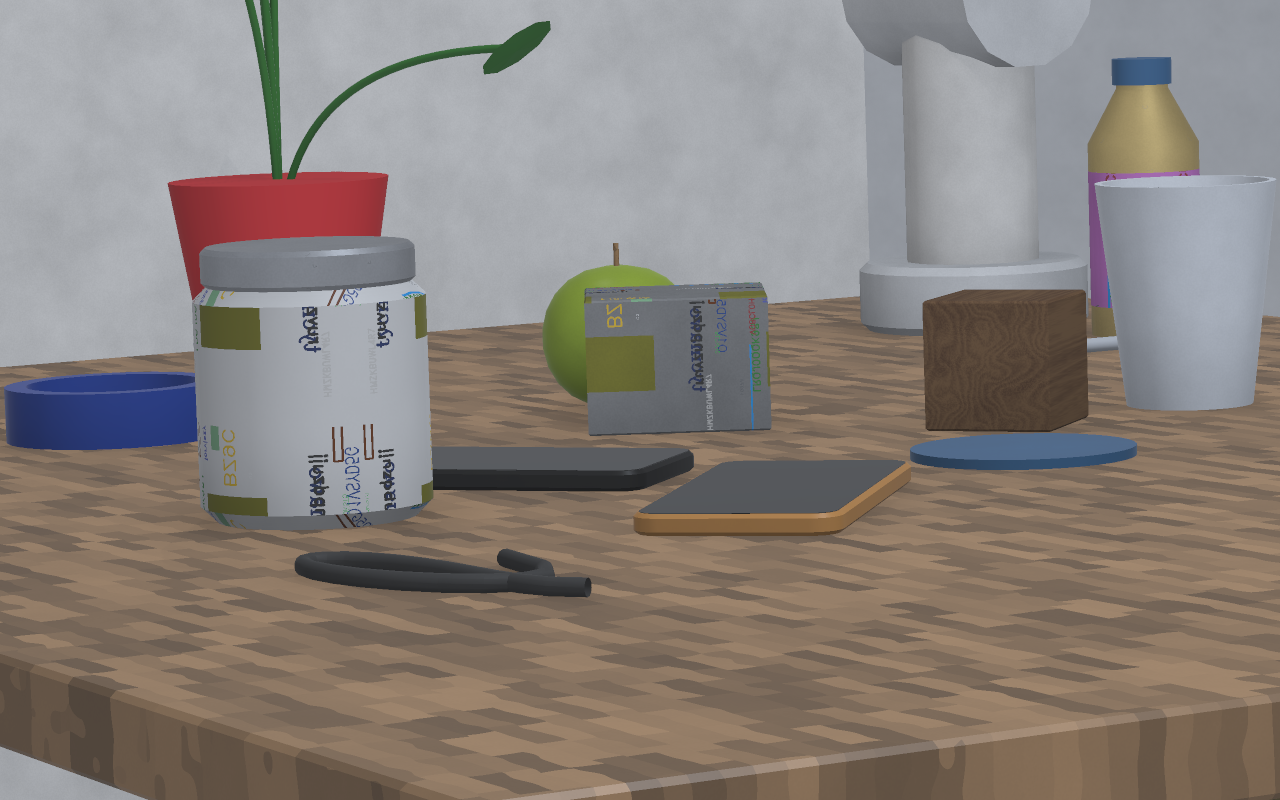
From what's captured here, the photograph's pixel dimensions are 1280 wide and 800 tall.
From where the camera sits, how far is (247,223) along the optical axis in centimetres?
231.3

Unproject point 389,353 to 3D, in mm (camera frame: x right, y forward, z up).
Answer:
(-93, 1788, 17)

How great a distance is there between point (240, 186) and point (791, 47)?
0.61 m

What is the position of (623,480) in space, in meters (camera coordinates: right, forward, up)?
(-0.006, 1.869, -0.031)

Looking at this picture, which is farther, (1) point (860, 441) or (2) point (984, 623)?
(1) point (860, 441)

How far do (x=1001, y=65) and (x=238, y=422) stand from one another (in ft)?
2.55

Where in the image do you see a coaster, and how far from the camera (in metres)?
[1023, 451], 1.924 metres

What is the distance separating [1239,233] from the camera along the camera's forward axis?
207.6 centimetres

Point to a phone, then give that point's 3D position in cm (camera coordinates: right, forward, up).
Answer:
(774, 498), at (4.9, 176.9, -3.6)

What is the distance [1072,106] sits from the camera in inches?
221.03

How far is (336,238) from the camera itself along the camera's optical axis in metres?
1.84

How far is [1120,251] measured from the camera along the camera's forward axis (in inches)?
82.24

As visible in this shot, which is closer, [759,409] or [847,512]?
[847,512]

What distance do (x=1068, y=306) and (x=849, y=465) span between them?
0.22 metres

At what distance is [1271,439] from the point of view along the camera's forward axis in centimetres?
197.1

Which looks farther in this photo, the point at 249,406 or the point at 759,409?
the point at 759,409

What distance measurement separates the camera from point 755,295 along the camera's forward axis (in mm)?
2061

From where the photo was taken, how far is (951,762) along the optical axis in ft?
4.29

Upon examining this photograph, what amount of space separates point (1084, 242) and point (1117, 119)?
3225mm
